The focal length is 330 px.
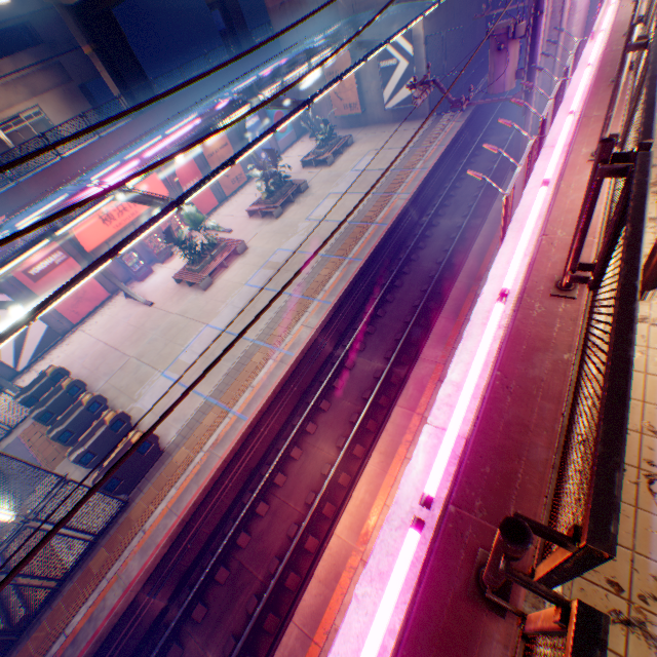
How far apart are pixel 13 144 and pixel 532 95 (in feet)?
144

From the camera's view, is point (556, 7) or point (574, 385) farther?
point (556, 7)

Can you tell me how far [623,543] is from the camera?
2.56 m

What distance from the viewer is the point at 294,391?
13.1 m

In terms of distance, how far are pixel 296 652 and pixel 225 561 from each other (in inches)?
147

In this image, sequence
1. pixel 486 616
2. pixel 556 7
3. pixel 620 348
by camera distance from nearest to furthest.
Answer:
pixel 620 348, pixel 486 616, pixel 556 7

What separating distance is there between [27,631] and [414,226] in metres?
22.0

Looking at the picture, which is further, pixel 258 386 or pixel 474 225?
pixel 474 225

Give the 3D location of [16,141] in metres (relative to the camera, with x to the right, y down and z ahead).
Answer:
(-30.26, -18.20, 31.91)

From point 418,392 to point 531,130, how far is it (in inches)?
515

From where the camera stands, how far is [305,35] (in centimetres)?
2561

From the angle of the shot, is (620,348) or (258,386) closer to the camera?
(620,348)

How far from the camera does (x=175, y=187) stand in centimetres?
2166

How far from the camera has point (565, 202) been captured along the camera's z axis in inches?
151

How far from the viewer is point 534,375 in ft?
8.54

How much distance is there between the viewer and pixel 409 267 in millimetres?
16578

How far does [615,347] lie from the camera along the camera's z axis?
1.29m

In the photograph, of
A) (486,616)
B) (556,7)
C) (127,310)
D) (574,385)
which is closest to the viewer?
(486,616)

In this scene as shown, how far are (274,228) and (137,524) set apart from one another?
54.3ft

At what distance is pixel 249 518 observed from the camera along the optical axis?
1073cm

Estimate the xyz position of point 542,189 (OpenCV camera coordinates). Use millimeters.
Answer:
(2912, -1892, 4469)

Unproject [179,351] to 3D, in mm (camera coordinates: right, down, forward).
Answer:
(-7041, 1089, 15484)

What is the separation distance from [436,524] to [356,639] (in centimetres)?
104
